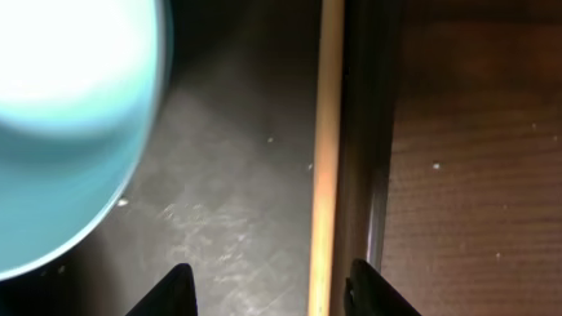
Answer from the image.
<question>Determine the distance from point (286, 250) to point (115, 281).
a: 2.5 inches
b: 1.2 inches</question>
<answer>a</answer>
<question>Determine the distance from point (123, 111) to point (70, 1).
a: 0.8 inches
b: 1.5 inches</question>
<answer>b</answer>
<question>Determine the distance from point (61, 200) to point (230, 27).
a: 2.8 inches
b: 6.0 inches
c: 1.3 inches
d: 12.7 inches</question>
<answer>a</answer>
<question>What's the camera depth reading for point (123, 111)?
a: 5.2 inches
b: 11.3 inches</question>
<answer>a</answer>
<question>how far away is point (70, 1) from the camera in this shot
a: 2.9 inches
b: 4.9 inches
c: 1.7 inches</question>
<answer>b</answer>
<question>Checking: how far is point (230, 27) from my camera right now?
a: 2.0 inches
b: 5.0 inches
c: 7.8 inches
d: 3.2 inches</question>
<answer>b</answer>
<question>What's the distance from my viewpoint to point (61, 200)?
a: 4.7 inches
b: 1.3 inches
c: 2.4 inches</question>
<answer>a</answer>
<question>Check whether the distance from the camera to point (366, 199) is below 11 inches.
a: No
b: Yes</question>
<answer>b</answer>
